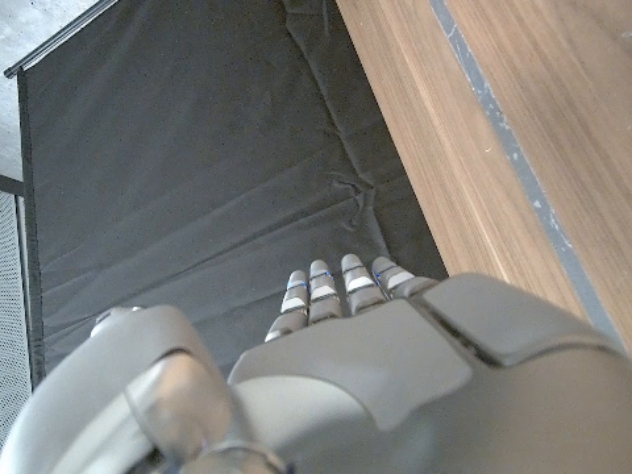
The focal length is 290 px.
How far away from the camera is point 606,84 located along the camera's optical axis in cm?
16.9

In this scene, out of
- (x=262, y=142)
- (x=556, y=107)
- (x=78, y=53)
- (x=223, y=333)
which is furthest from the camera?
(x=78, y=53)

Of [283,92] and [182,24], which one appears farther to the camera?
[182,24]

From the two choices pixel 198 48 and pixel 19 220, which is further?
pixel 19 220

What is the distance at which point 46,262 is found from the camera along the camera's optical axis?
62.3cm

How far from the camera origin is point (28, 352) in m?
1.074

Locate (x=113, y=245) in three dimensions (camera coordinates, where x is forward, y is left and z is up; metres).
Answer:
(0.600, 0.451, -0.018)

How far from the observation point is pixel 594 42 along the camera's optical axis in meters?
0.167

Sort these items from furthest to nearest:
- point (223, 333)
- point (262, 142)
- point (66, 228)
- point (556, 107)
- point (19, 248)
point (19, 248)
point (66, 228)
point (262, 142)
point (223, 333)
point (556, 107)

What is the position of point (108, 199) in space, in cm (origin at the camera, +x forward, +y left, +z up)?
(62.9, 48.4, 8.0)

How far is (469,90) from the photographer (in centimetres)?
28.1

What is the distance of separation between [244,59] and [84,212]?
493 millimetres

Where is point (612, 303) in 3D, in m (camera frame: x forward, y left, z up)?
(0.208, -0.184, -0.039)

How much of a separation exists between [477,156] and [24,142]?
1.051 meters

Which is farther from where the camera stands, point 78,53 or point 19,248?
point 19,248

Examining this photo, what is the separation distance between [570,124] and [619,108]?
1.16 inches

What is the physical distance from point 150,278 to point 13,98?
39.19 inches

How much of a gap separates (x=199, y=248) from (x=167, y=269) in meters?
0.080

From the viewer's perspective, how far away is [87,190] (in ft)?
2.115

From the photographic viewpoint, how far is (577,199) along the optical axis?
20.9 cm

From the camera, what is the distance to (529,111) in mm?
223

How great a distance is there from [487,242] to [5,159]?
70.36 inches

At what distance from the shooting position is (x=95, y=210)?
2.063 ft
